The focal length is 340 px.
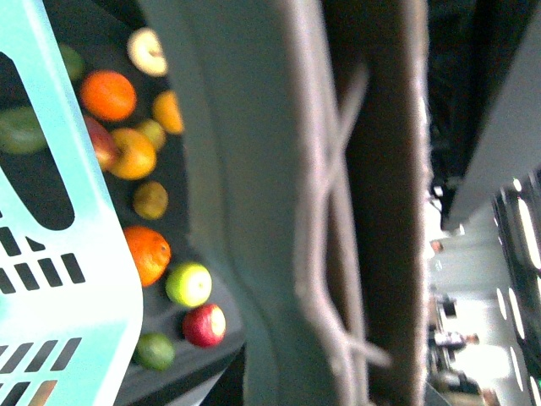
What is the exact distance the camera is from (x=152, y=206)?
0.58 m

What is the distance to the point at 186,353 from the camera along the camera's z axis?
24.86 inches

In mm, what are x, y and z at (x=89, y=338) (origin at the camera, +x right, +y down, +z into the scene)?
(-119, 88, 220)

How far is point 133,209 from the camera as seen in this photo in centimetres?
58.1

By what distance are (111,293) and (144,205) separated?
14.70 inches

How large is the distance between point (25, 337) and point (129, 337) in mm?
81

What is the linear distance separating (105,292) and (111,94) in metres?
0.40

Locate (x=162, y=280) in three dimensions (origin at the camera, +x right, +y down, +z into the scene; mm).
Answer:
(-195, 135, 612)

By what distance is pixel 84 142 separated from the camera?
0.627 feet

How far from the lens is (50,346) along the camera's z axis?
224mm

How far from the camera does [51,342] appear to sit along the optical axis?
22.6 cm

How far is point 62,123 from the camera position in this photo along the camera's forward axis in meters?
0.18

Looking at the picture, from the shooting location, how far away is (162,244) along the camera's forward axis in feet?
1.74

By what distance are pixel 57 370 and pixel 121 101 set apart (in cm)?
43.7

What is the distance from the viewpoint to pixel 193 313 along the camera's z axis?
0.64 metres

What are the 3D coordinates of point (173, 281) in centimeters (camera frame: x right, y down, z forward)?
(-17.2, 13.5, 60.3)

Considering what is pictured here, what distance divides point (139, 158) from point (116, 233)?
0.35m

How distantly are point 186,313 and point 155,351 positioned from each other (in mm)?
134
